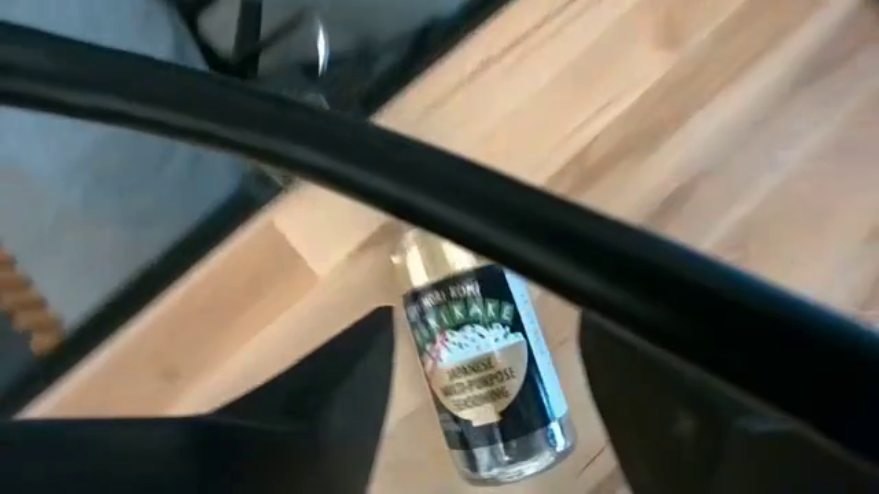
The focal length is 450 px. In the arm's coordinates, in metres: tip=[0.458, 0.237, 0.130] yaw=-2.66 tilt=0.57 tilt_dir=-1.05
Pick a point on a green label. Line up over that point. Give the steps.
Green label: pixel (480, 371)
Going straight down, the gripper lands at: (490, 324)
Error right in the picture ≈ 0.001 m
Error up in the picture ≈ -0.015 m
Picture right, in the arm's axes = (cos(yaw), sin(yaw)) = (cos(-2.66), sin(-2.66)) = (-0.886, -0.463)
Picture up, in the arm's axes = (-sin(yaw), cos(yaw)) = (0.463, -0.886)
Move = error right × picture right + error up × picture up = 0.001 × (-0.886, -0.463) + (-0.015) × (0.463, -0.886) = (-0.008, 0.013) m
Goal = tip + move = (0.458, 0.237) + (-0.008, 0.013) = (0.450, 0.250) m
Distance to move = √((-0.008)² + 0.013²) = 0.015 m
Lined up already (within 0.02 m)? 0.015 < 0.02, so yes
